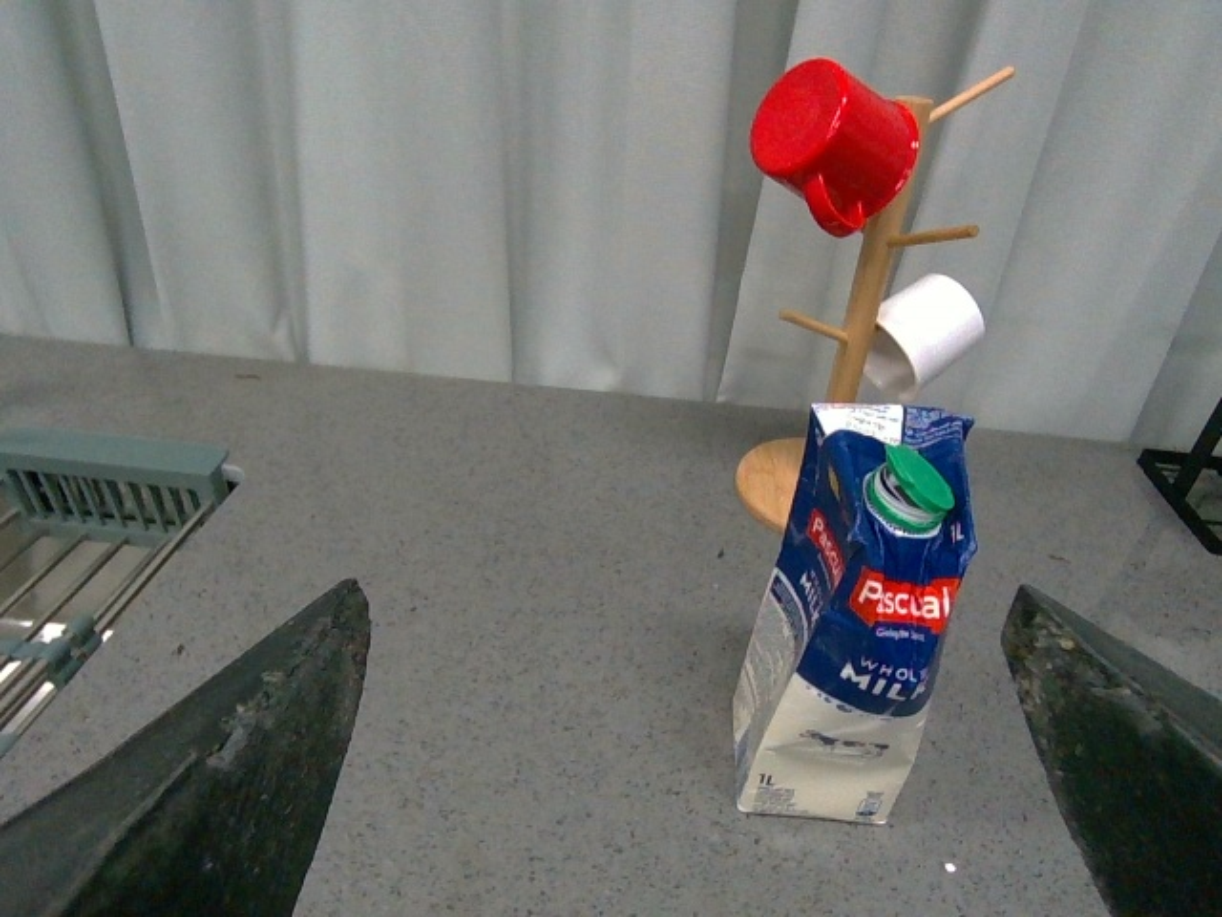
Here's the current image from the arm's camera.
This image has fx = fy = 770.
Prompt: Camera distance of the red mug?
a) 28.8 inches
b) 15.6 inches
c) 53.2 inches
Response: b

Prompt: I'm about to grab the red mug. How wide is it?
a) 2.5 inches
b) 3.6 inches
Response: b

